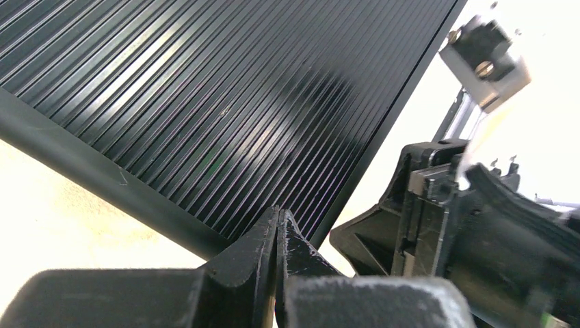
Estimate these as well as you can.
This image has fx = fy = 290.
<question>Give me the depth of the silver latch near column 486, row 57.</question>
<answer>121 mm</answer>
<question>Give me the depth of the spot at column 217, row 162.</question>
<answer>133 mm</answer>
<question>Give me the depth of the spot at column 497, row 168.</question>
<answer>136 mm</answer>
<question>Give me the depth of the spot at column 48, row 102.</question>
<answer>99 mm</answer>
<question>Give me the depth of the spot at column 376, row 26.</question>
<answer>182 mm</answer>
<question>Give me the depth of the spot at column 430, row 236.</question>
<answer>123 mm</answer>
